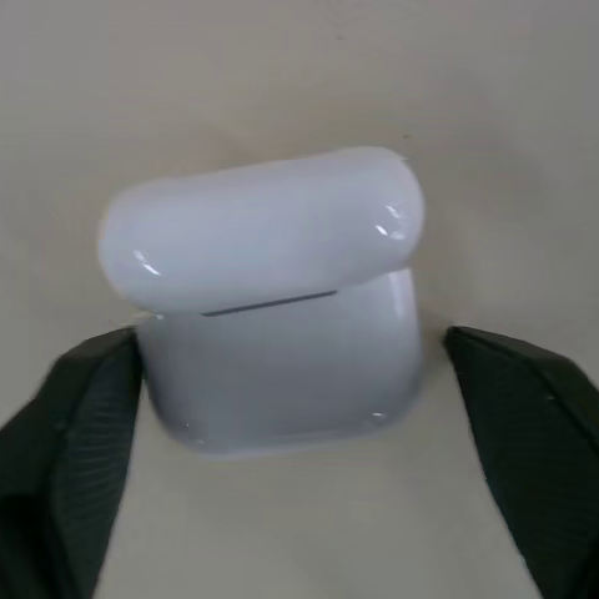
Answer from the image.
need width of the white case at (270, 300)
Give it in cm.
Around 4.9cm.
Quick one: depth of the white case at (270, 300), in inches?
Around 3.1in.
